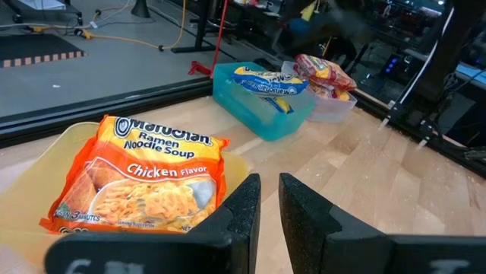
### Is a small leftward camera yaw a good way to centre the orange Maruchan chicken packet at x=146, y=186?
Yes.

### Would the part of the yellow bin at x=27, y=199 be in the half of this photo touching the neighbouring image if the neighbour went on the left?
Yes.

